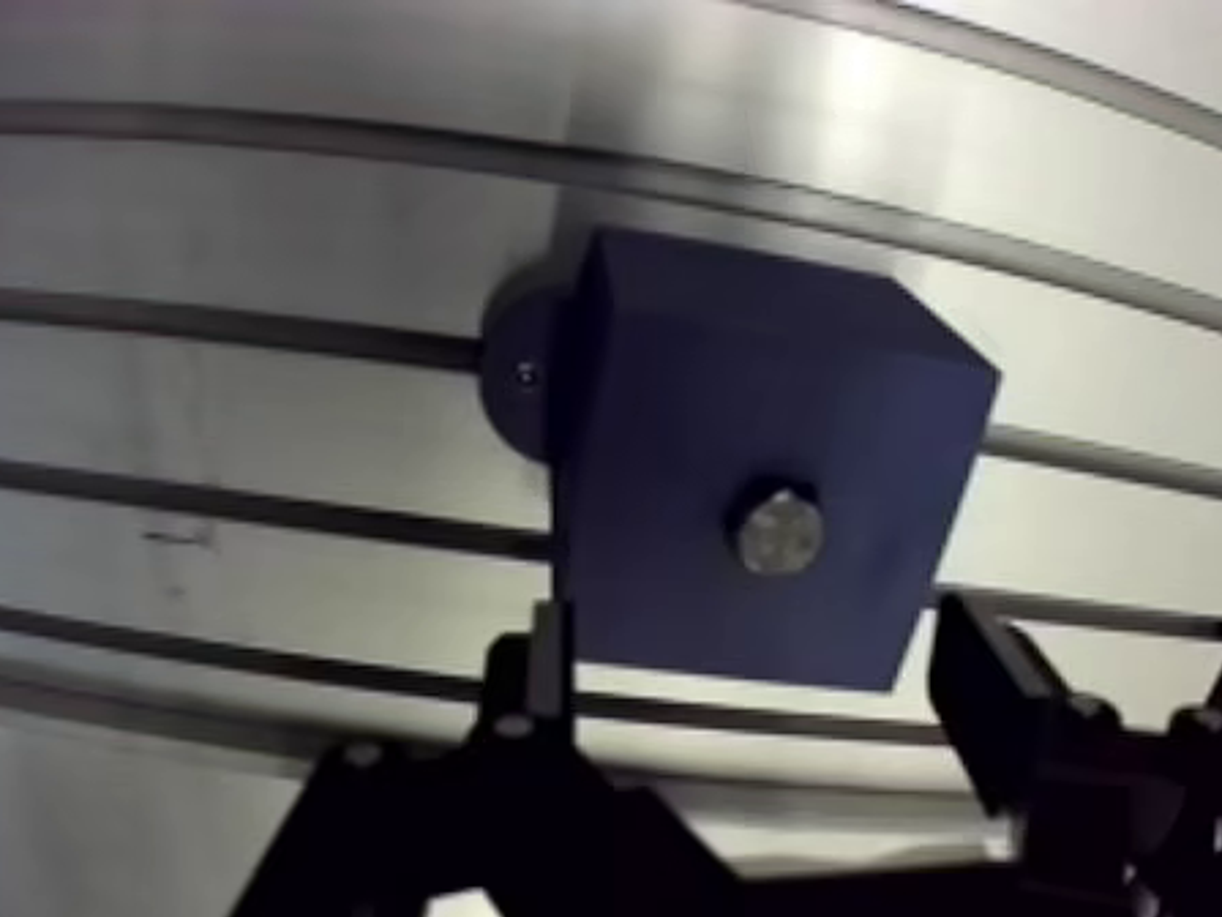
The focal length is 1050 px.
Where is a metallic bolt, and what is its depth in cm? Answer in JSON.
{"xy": [770, 528], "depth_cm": 19.4}
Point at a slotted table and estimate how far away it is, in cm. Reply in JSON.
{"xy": [107, 410], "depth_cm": 25.7}
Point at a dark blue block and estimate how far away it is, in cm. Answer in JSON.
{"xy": [653, 410], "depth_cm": 18.8}
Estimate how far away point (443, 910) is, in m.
0.33
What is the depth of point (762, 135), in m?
0.23
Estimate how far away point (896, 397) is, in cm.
18.8
